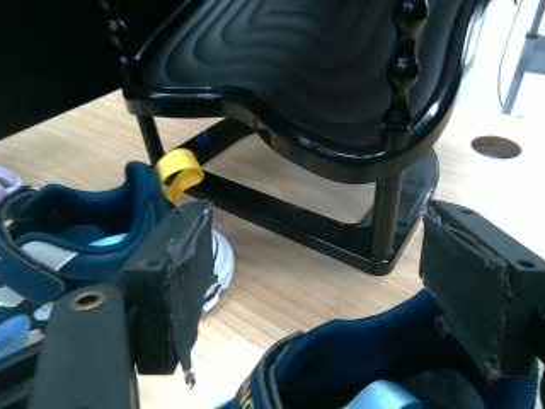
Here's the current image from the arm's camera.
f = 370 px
1. Could you estimate how far the spot at (222, 212) is from the camera?
I'd say 34.6 cm.
2. Taking 40 cm as the threshold, is the matching sneaker at pixel (28, 256) beyond it from the camera?
No.
3. Of the black shoe rack at pixel (309, 77) and the spot at (271, 29), which is a longer way from the camera?
The spot at (271, 29).
